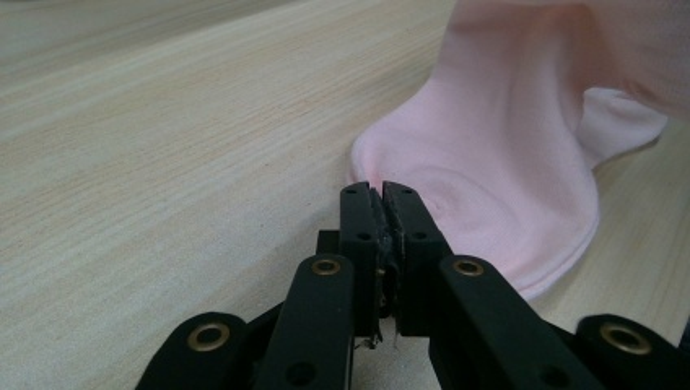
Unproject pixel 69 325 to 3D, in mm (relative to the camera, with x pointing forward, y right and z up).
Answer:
(88, -70, -33)

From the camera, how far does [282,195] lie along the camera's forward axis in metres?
0.119

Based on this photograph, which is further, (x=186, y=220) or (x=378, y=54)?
(x=378, y=54)

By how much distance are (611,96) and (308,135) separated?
0.153 m

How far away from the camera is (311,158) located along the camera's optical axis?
0.130 metres

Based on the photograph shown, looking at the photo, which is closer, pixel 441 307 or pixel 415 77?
pixel 441 307

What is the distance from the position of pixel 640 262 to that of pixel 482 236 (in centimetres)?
7.7

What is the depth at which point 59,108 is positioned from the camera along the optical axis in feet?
0.398

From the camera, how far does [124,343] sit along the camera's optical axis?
0.088 m

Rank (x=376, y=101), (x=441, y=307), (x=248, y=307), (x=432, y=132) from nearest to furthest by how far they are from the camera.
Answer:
(x=441, y=307)
(x=248, y=307)
(x=432, y=132)
(x=376, y=101)

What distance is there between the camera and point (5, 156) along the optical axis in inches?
4.27

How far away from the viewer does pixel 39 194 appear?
4.10 inches

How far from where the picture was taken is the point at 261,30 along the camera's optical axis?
163mm

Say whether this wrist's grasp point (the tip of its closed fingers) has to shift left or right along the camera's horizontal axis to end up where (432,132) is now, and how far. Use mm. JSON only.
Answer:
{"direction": "right", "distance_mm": 23}

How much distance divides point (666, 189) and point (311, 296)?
0.587 feet

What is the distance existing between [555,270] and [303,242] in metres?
0.077

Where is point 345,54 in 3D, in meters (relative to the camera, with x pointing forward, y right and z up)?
(0.165, 0.000, 0.066)

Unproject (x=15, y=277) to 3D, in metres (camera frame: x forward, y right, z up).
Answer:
(0.092, -0.086, -0.021)

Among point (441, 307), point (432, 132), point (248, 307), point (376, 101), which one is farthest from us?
point (376, 101)

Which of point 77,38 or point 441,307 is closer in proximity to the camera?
point 441,307

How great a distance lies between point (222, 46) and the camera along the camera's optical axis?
0.153m

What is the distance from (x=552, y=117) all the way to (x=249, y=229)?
12.0 centimetres

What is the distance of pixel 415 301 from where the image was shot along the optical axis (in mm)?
74

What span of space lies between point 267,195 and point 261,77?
58mm

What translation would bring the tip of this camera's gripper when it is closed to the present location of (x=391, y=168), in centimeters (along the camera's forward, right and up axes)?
(0.1, 0.5, 1.6)

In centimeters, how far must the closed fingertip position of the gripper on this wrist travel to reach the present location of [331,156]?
3.2

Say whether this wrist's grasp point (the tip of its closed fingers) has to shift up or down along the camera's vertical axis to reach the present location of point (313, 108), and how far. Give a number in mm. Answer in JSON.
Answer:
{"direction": "up", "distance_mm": 43}
